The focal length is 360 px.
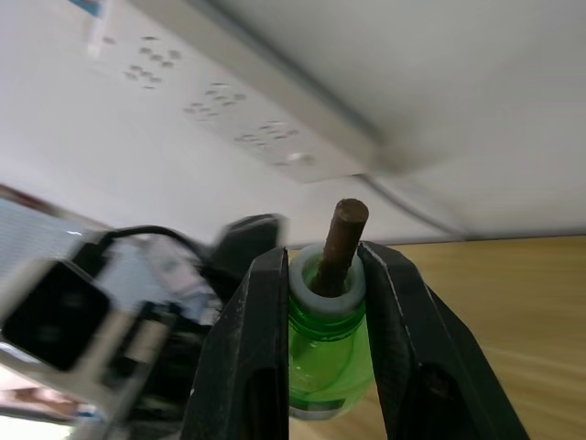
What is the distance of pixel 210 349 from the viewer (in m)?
0.064

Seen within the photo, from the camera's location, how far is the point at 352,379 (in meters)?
0.100

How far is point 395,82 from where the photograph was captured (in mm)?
203

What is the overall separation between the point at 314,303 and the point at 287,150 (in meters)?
0.187

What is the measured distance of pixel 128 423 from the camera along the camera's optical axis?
151 mm

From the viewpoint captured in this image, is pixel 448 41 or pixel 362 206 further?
pixel 448 41

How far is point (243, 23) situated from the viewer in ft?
0.643

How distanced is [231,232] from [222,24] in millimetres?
104

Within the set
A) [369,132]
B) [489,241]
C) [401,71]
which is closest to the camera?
[401,71]

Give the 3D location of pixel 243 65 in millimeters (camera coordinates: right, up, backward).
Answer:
(-26, 80, -185)

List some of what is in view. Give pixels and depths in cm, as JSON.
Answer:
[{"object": "dark wick", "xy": [348, 225], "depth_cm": 7.1}]

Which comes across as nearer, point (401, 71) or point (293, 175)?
point (401, 71)

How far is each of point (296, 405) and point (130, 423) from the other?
3.51 inches

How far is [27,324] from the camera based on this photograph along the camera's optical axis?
15.3cm

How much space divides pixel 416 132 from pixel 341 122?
0.194 feet

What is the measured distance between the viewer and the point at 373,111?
0.231 metres

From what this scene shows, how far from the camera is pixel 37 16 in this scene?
24.1 centimetres

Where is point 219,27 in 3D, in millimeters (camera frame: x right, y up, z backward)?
(-37, 94, -175)
